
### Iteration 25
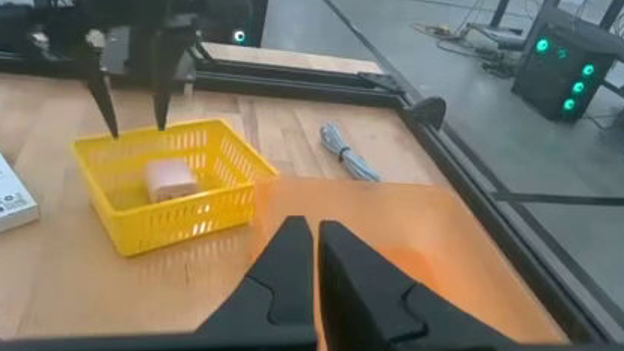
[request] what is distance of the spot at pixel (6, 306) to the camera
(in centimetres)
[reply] 32.3 centimetres

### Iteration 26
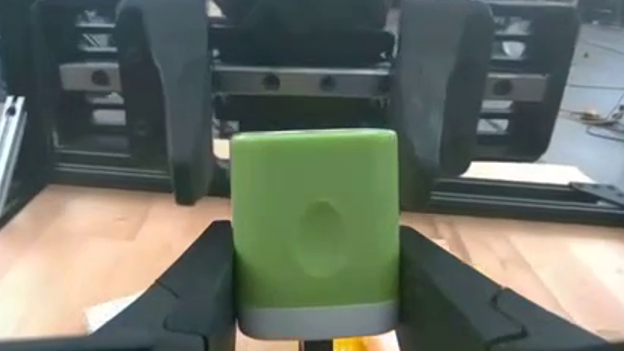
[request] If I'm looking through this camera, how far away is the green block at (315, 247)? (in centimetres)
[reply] 8.3 centimetres
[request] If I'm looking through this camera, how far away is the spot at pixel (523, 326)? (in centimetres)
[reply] 6.8 centimetres
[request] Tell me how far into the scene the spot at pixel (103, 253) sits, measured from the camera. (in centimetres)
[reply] 45.8 centimetres
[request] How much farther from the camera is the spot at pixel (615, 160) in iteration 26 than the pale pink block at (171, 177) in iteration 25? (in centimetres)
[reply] 302.5 centimetres
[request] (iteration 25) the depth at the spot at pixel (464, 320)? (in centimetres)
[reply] 6.8 centimetres

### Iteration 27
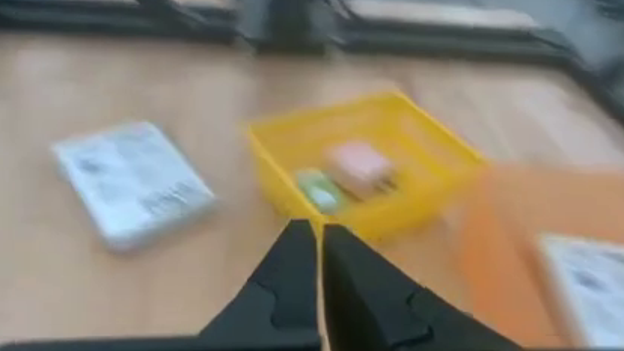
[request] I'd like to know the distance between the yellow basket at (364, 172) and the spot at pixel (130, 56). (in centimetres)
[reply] 31.4 centimetres
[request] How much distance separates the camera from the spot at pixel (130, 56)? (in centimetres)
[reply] 53.5 centimetres
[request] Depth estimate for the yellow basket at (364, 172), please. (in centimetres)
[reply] 38.7 centimetres
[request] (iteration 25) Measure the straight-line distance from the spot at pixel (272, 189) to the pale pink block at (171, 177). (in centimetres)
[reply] 9.9 centimetres

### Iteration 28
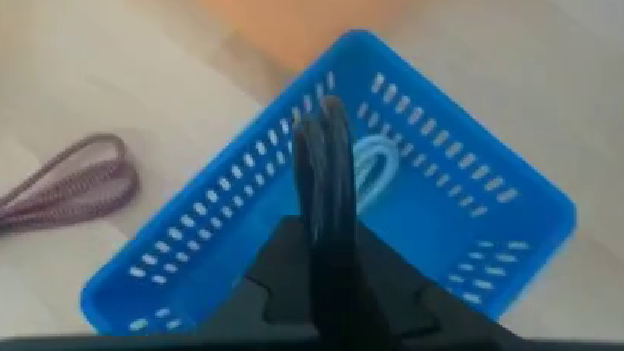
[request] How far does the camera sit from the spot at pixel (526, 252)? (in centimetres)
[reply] 18.5 centimetres
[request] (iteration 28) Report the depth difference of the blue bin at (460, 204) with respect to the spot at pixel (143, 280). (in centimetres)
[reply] 3.9 centimetres
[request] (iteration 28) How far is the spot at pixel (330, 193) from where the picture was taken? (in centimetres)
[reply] 8.4 centimetres

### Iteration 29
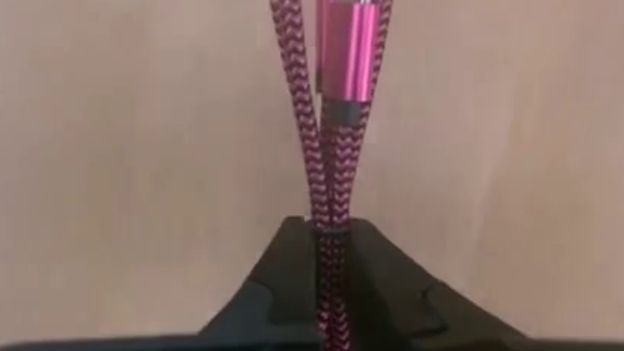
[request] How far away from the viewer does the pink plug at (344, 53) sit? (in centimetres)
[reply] 8.7 centimetres
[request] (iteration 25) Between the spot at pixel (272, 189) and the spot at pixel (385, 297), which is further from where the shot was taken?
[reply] the spot at pixel (272, 189)

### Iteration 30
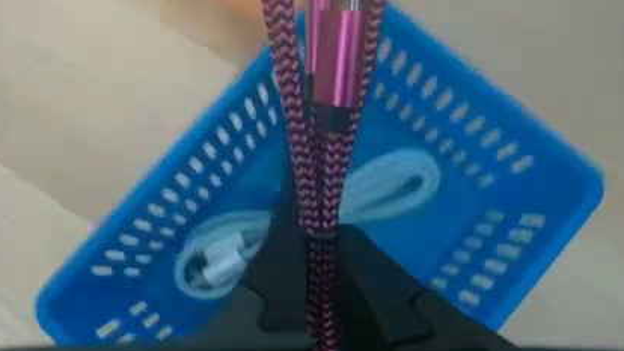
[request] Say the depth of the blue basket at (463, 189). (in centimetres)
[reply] 20.7 centimetres
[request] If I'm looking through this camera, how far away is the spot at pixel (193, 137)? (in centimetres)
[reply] 15.3 centimetres
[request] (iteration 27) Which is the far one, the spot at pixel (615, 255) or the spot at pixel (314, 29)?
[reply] the spot at pixel (314, 29)
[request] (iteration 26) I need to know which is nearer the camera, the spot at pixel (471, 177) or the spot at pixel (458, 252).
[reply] the spot at pixel (458, 252)
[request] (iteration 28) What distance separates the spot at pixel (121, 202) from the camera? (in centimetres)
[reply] 22.9 centimetres
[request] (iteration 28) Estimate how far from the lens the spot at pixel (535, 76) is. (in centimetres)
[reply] 25.9 centimetres
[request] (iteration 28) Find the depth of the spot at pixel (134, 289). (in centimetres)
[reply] 19.0 centimetres
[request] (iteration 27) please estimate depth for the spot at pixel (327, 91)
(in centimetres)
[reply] 53.7 centimetres
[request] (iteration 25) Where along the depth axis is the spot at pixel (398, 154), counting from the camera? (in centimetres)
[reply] 63.9 centimetres
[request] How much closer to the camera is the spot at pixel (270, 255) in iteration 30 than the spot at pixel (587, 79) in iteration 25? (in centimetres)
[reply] 324.8 centimetres
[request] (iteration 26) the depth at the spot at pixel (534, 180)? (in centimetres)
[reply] 70.7 centimetres
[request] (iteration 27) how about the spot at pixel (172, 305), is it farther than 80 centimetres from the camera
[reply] no
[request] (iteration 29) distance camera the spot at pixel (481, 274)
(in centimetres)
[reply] 12.9 centimetres
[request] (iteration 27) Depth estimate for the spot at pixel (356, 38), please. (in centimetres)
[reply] 61.0 centimetres
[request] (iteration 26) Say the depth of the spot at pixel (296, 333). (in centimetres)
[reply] 8.4 centimetres
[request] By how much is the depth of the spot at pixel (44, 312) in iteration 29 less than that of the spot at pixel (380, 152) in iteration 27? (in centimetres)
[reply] 29.2 centimetres
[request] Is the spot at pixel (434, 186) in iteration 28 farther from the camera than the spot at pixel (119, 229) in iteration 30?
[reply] yes
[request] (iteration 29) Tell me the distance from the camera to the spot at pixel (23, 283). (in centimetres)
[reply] 11.5 centimetres
